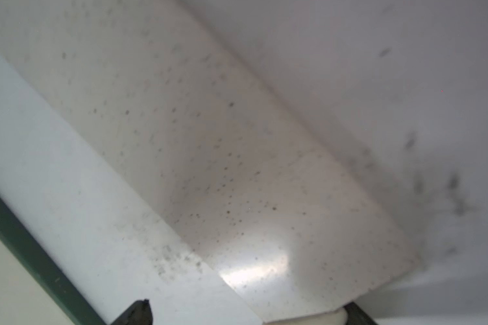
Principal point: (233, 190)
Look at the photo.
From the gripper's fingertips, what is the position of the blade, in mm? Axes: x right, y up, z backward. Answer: (-15, 65, 17)
